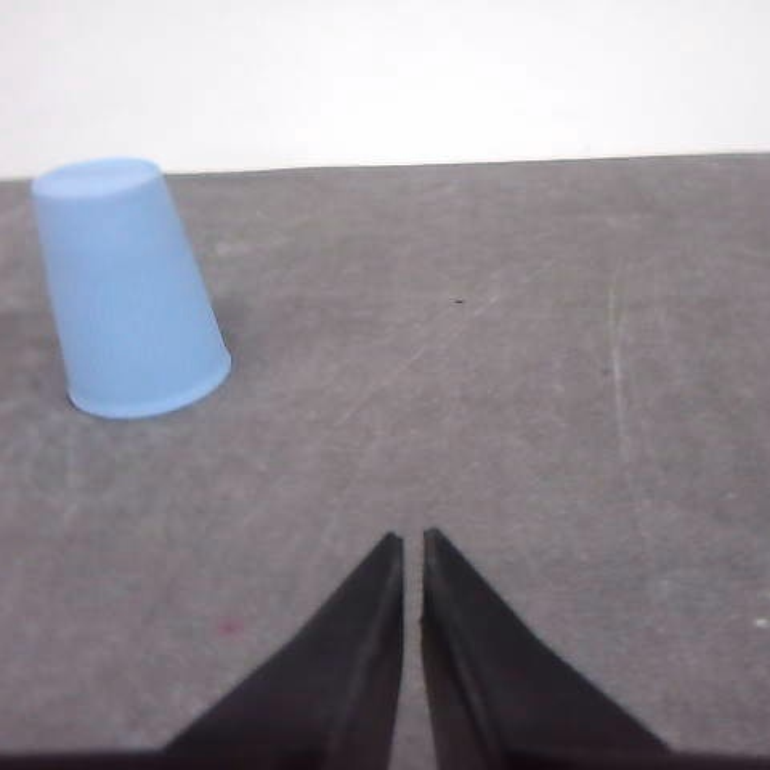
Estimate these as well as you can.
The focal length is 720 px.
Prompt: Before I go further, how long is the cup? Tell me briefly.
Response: Taking its longest dimension, the cup measures about 0.124m.

